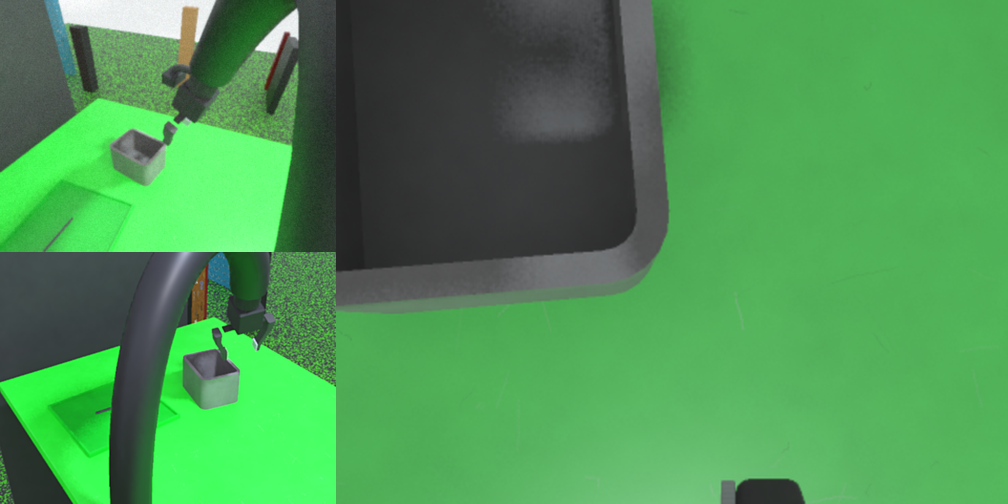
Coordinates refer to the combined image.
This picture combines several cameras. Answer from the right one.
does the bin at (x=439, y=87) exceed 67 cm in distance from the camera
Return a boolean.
False
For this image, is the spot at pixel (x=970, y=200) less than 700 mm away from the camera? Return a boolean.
True
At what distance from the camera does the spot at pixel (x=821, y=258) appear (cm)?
28.3 cm or so.
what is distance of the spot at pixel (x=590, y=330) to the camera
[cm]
Its depth is about 27.5 cm.
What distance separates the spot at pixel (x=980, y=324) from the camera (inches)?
The depth is 11.2 in.
